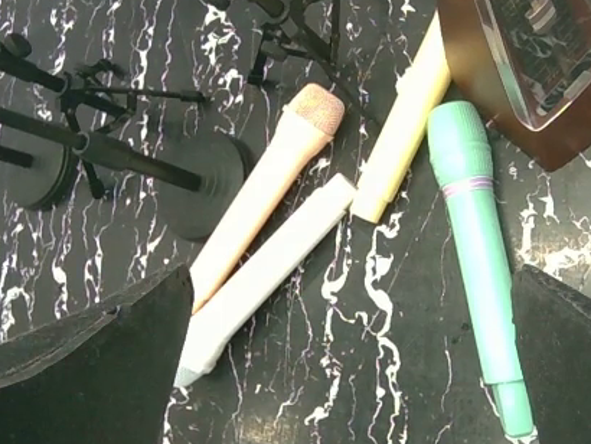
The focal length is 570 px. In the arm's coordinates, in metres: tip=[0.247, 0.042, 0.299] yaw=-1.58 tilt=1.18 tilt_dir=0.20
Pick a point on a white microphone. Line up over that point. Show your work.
White microphone: at (219, 319)
Where the gripper would land: (532, 328)
Error right in the picture ≈ -0.250 m
Error up in the picture ≈ 0.011 m
Picture right, in the arm's axes = (cos(yaw), sin(yaw)) = (cos(-1.58), sin(-1.58)) = (-0.009, -1.000)
Picture up, in the arm's axes = (-sin(yaw), cos(yaw)) = (1.000, -0.009)
Move = error right · picture right + error up · picture up = -0.250 · (-0.009, -1.000) + 0.011 · (1.000, -0.009) = (0.013, 0.250) m
Goal = tip + move = (0.247, 0.042) + (0.013, 0.250) = (0.260, 0.292) m
Distance to move = √(0.013² + 0.250²) = 0.250 m
Lined up already (within 0.02 m)? 0.250 ≥ 0.02, so no
